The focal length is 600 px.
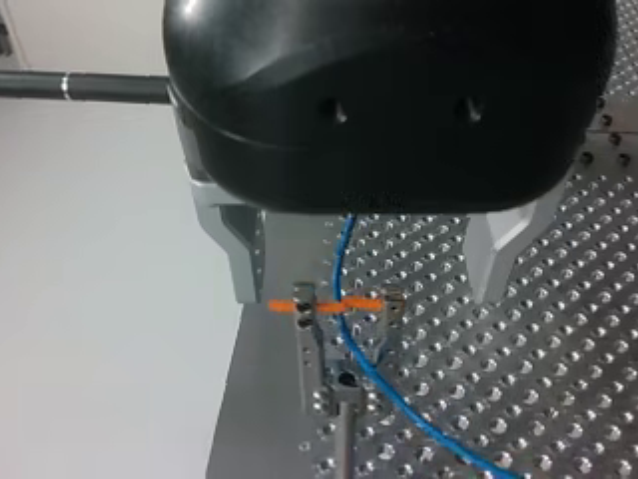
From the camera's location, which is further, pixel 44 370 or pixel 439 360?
pixel 44 370

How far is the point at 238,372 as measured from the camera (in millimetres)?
354

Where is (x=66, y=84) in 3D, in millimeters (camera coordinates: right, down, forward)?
(-274, -168, 670)

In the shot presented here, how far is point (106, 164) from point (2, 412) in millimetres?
761

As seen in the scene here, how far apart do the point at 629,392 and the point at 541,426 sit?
0.058 metres

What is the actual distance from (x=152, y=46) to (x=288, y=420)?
66.87 inches

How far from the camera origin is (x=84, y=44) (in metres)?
1.834

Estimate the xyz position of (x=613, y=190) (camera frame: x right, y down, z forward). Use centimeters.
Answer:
(22.9, -3.8, 47.4)

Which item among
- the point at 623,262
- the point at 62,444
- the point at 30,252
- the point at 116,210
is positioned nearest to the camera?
the point at 623,262

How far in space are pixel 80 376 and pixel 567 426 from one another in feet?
3.356

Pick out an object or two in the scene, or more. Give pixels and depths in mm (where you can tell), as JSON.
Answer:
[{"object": "orange band", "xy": [353, 304]}, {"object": "clip", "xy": [306, 320], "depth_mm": 182}]

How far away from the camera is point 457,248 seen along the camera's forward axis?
427 millimetres

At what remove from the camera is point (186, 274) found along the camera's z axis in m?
1.340

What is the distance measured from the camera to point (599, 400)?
1.114 ft

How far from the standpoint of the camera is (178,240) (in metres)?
1.427

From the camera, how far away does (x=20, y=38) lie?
1.839 m

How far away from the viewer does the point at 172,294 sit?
129.8 centimetres

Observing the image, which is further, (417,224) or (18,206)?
(18,206)
